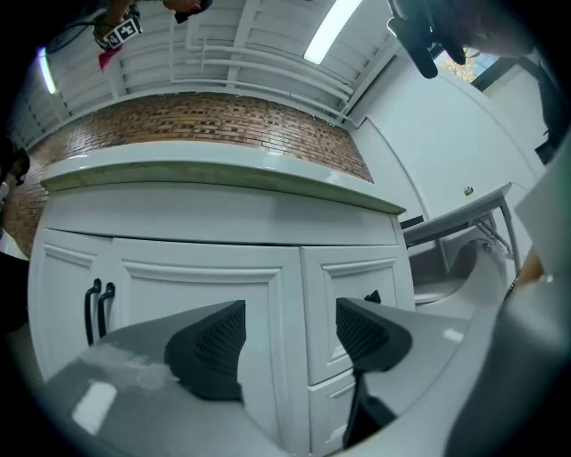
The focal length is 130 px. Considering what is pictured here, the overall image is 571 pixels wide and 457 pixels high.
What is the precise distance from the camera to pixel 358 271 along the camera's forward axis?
0.225m

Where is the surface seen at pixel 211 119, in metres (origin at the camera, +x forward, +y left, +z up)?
(0.831, 0.614, 0.907)

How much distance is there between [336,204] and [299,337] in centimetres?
23.5

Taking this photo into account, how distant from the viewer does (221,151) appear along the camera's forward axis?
163 millimetres

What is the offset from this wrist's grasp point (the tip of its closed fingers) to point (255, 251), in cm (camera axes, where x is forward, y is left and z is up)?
(6.6, 5.0, 2.5)

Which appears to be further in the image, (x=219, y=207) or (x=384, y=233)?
(x=384, y=233)

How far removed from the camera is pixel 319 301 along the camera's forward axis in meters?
0.183

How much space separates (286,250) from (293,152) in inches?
40.55

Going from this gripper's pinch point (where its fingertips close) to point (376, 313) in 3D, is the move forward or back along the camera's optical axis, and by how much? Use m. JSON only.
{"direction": "back", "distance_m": 0.055}

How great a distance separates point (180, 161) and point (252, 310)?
0.216 metres

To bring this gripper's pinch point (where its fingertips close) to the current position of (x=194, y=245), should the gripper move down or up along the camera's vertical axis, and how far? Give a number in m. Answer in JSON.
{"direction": "up", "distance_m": 0.033}

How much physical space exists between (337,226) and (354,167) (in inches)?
52.46

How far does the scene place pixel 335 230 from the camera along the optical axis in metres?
0.232

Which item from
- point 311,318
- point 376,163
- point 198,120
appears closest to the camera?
point 311,318

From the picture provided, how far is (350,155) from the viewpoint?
128.9 centimetres

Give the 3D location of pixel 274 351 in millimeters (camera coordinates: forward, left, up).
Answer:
(142, 17, -161)

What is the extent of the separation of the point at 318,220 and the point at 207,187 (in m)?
0.185

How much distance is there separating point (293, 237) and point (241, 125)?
3.866ft

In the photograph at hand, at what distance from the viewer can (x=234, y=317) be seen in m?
0.072

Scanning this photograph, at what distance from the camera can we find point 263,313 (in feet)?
0.511

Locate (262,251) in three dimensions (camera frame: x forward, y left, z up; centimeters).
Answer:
(17.9, 3.3, -2.9)

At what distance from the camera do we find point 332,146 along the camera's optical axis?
4.002 feet

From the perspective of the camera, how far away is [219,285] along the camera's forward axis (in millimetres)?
149

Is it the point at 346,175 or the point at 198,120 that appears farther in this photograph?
the point at 198,120

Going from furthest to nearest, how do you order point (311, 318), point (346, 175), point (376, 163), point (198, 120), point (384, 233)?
point (376, 163) → point (198, 120) → point (384, 233) → point (346, 175) → point (311, 318)

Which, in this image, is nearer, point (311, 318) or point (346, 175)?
point (311, 318)

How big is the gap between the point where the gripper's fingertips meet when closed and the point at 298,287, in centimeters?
7.6
